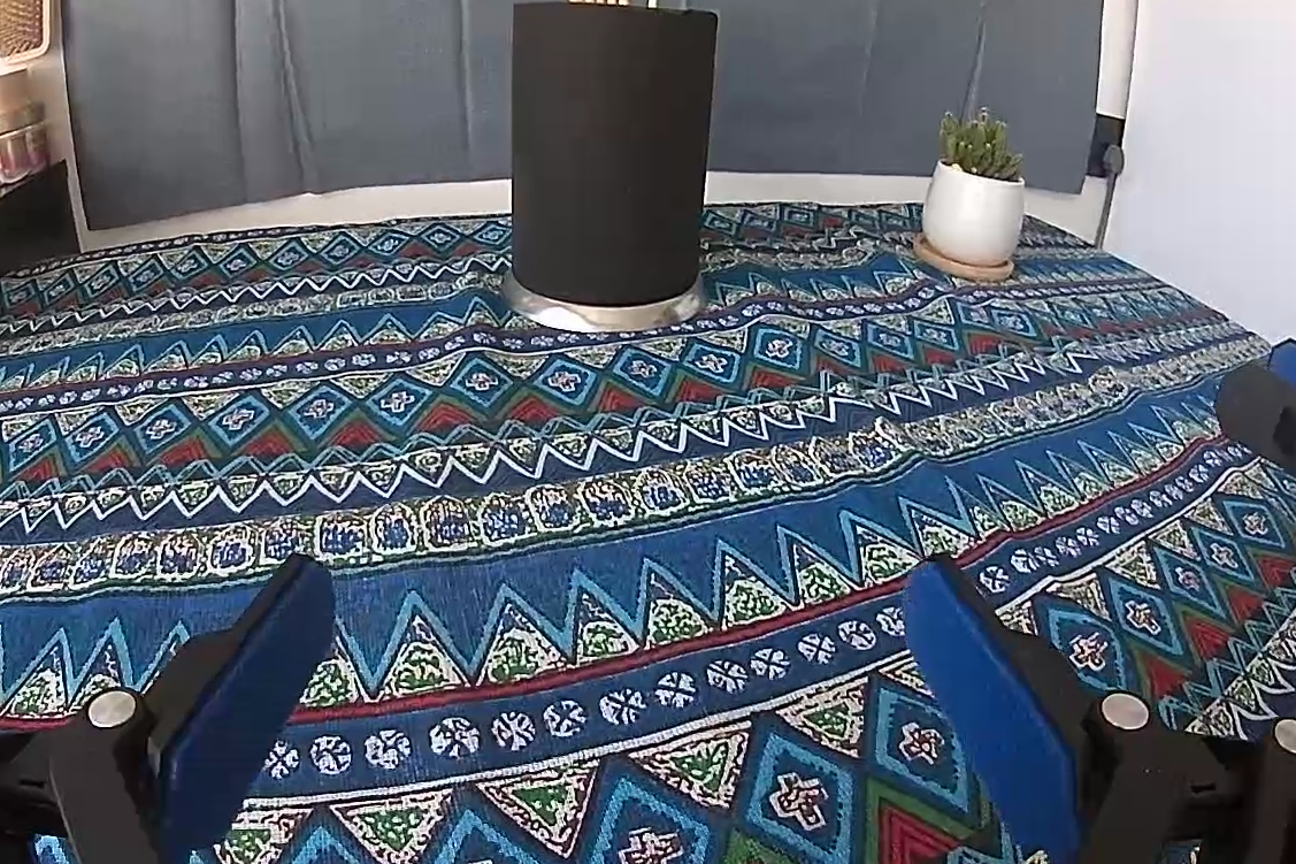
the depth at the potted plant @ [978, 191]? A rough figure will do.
Estimated at 45 cm.
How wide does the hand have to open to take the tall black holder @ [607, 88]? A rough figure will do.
My estimate is 10 cm.
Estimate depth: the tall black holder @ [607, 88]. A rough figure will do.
I'd say 32 cm.
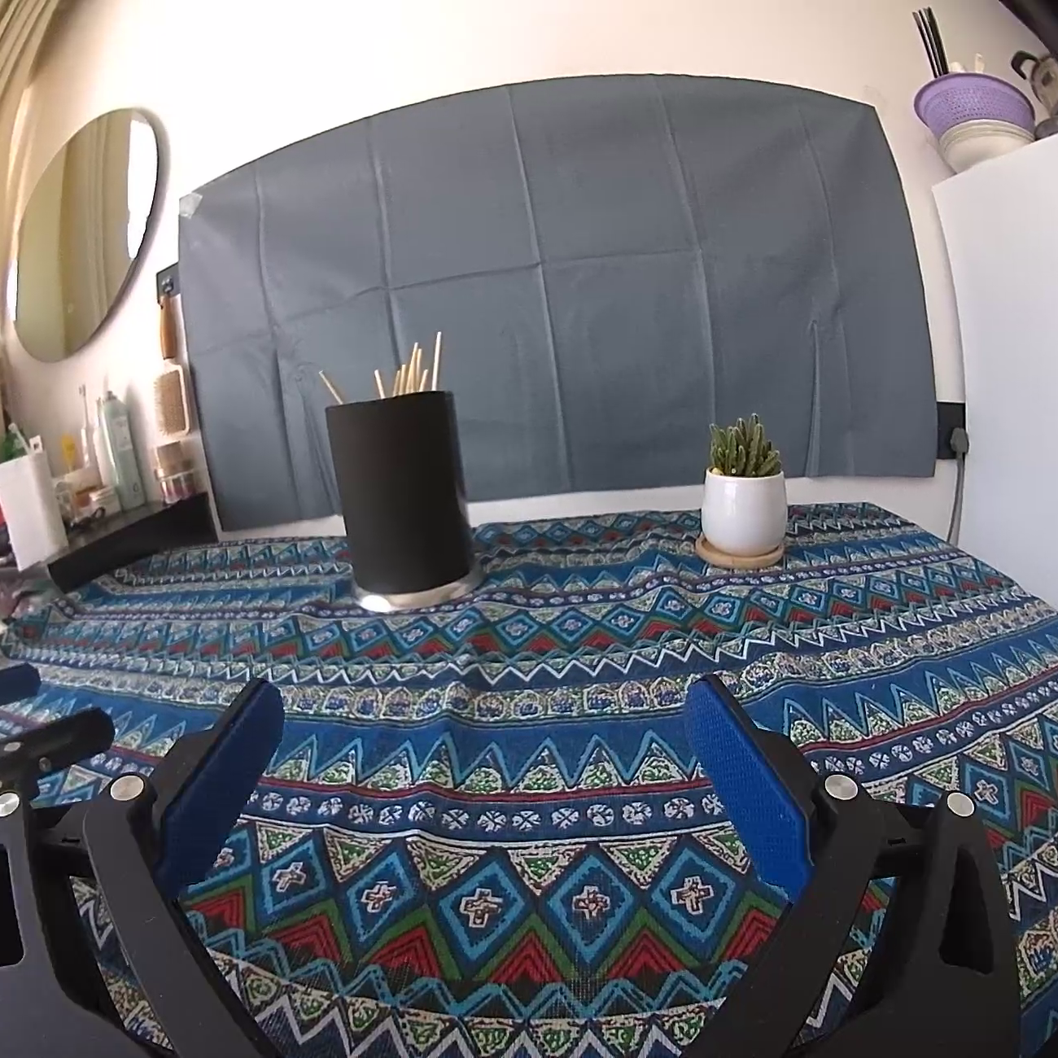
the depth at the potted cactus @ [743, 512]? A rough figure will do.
Estimated at 36 cm.
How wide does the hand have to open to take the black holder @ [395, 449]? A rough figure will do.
My estimate is 10 cm.
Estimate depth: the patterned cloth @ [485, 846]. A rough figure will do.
I'd say 16 cm.
